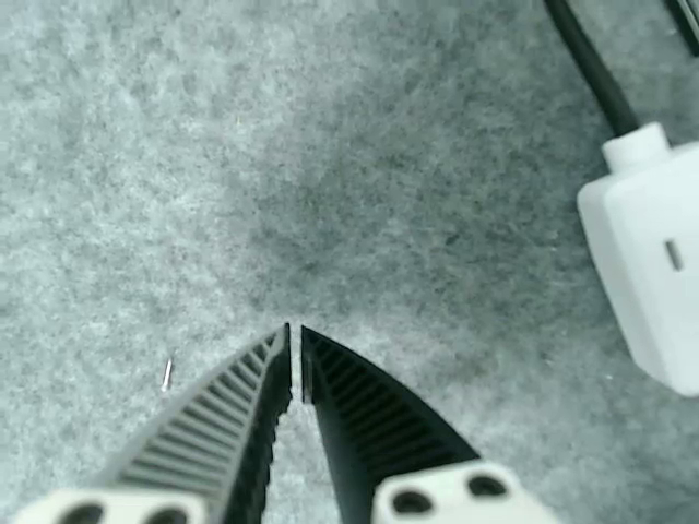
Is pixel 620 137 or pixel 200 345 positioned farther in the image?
pixel 200 345

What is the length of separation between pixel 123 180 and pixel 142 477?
0.074m

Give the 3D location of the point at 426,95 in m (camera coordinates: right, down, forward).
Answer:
(0.020, -0.036, 0.110)

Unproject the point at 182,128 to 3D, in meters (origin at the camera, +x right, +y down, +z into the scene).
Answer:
(-0.036, -0.030, 0.117)

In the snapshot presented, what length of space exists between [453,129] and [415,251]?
0.029m

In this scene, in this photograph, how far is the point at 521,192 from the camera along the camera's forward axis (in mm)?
112

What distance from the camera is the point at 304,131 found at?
114mm

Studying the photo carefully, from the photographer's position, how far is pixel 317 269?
12.0cm

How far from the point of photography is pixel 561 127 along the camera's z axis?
0.109 metres

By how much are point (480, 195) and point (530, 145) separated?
1.5cm

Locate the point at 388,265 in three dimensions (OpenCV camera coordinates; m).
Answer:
(0.012, 0.002, 0.118)

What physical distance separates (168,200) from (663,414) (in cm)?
13.0

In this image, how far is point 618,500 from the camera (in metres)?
0.125

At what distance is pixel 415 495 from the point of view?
0.070 meters

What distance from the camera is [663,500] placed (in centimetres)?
12.4

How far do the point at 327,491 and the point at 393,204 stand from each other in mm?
77

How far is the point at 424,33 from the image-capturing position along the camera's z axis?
0.107 m

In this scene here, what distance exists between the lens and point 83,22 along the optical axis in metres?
0.115

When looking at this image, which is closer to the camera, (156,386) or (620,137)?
(620,137)

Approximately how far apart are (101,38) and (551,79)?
0.102 metres
